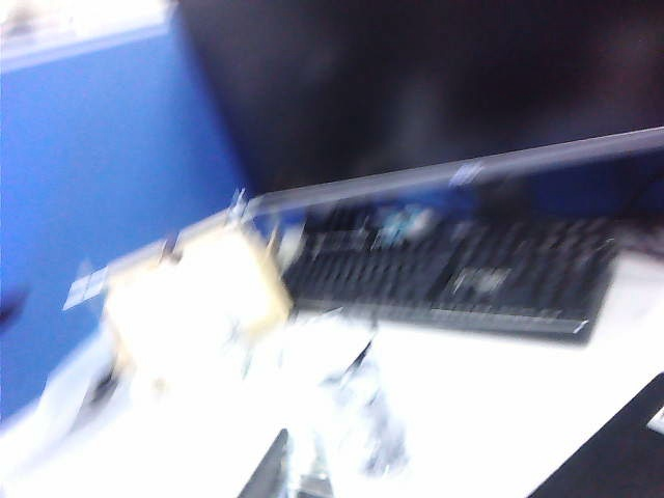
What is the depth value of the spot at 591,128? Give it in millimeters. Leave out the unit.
408
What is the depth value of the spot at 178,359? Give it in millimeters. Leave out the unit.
579
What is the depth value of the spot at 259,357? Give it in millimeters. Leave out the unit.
581
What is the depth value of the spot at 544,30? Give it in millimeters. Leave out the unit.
388
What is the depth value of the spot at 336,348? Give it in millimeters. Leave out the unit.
540
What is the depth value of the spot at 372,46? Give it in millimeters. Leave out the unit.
462
